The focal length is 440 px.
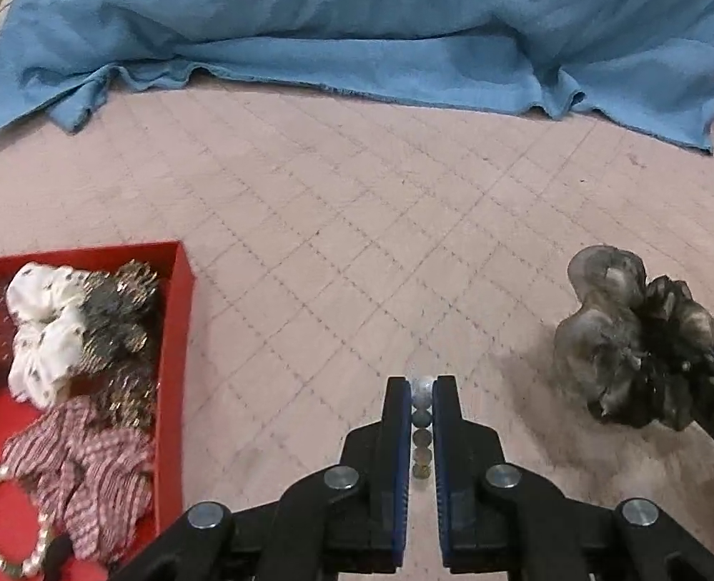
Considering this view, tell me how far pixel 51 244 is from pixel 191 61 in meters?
0.265

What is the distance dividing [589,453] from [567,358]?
6.6 cm

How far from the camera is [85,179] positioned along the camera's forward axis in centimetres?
33.0

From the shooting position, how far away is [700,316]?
0.583ft

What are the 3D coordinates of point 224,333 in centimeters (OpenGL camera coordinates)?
(-8.0, -2.5, -25.3)

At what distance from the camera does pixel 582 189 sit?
1.109ft

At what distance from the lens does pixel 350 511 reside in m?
0.074

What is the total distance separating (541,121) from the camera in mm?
396

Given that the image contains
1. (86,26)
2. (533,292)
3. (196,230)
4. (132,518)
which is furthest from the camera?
(86,26)

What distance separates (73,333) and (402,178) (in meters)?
0.257

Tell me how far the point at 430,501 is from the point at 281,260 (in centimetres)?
17.3

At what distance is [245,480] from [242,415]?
3.6 cm

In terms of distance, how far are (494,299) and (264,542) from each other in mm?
233

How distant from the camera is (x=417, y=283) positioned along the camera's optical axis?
0.912 feet

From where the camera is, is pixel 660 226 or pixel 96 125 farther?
pixel 96 125

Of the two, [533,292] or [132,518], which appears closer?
[132,518]

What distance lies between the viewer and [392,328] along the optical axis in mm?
259

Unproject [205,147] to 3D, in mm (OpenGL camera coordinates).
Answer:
(-136, 122, -355)

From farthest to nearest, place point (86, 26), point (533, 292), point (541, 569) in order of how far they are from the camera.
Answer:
1. point (86, 26)
2. point (533, 292)
3. point (541, 569)

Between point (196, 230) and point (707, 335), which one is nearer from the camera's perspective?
point (707, 335)

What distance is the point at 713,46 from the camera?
35.2 centimetres

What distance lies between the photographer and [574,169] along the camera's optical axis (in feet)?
1.158

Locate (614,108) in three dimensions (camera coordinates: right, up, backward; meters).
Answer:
(0.296, 0.215, -0.417)
